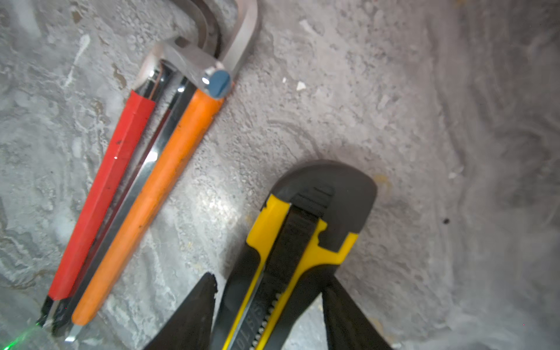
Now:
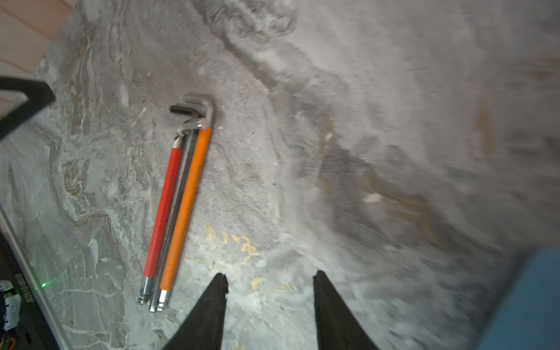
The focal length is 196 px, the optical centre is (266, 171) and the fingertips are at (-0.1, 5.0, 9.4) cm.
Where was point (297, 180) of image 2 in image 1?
[507, 212]
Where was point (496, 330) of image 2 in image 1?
out of view
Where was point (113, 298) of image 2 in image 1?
out of view
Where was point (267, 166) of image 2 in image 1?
[431, 181]
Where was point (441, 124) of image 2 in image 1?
out of view
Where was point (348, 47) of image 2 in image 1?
out of view
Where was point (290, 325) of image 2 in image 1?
out of view
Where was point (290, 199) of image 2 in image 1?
[482, 251]
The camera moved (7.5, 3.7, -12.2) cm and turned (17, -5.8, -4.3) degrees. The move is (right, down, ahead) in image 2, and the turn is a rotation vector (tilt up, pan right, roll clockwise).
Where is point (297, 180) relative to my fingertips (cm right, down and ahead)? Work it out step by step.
Match in image 1: (507, 212)
Lens distortion: small
With the camera's turn undone = (507, 212) rotated by (-17, 5.8, 4.3) degrees = (601, 318)
Parallax in x = 601 - 297 = 304 px
Pixels from centre = 601 - 266 = 335 px
Depth = (focal length · move right - pixels from centre · move ahead) / parallax = (196 · 7.5 - 335 · (-12.2)) / 304 = (1470 - (-4087)) / 304 = 5557 / 304 = 18.3 cm
Right of the camera = (x - centre x) · depth / focal length = (297 - 266) · 18.3 / 196 = 2.9 cm
Down from the camera = (y - centre y) · depth / focal length = (180 - 171) · 18.3 / 196 = 0.8 cm
From the fingertips = (right, down, depth) - fingertips = (2.9, 0.8, 18.3) - (-0.1, 5.0, 9.4) = (3.0, -4.2, 8.9) cm
Would the fingertips close on that exact spot? no
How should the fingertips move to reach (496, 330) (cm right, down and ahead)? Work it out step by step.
Match in image 1: out of view, so can't triangulate
Depth ≈ 12.8 cm
Right of the camera ≈ 15.1 cm
Down from the camera ≈ 9.7 cm
From the fingertips = (right, down, depth) - fingertips = (15.1, 9.7, 12.8) - (-0.1, 5.0, 9.4) = (15.2, 4.7, 3.4) cm
Would the fingertips close on that exact spot? no
